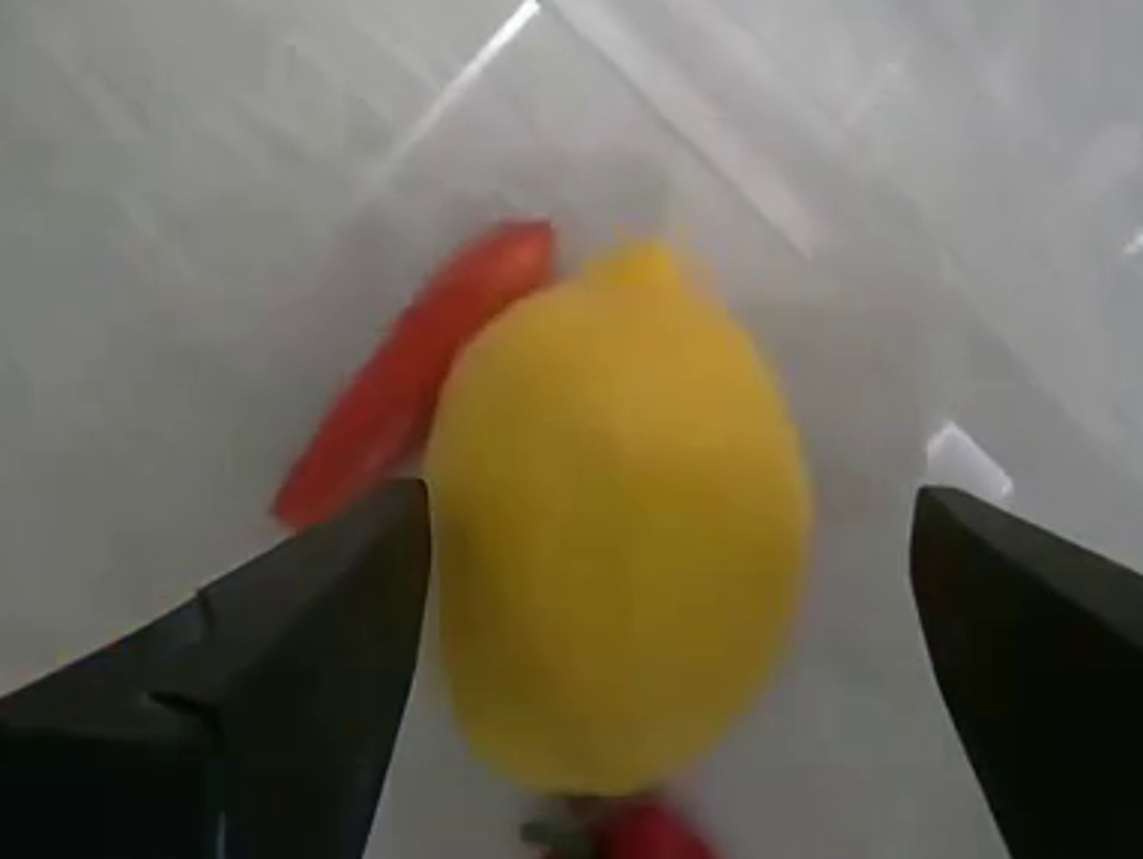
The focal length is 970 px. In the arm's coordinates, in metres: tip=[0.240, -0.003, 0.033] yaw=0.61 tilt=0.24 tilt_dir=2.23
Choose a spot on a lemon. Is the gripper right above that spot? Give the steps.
Lemon: pixel (614, 510)
Where the gripper would land: (679, 513)
Offset right in the image ≈ -0.007 m
Offset up in the image ≈ 0.002 m
Image right, in the arm's axes = (cos(yaw), sin(yaw)) = (cos(0.61), sin(0.61)) = (0.820, 0.573)
Image up, in the arm's axes = (-sin(yaw), cos(yaw)) = (-0.573, 0.820)
Move = offset right · image right + offset up · image up = -0.007 · (0.820, 0.573) + 0.002 · (-0.573, 0.820) = (-0.007, -0.002) m
Goal = tip + move = (0.240, -0.003) + (-0.007, -0.002) = (0.233, -0.005) m
Length of the move = √((-0.007)² + (-0.002)²) = 0.007 m
Lined up (within 0.02 m)? 0.007 < 0.02, so yes
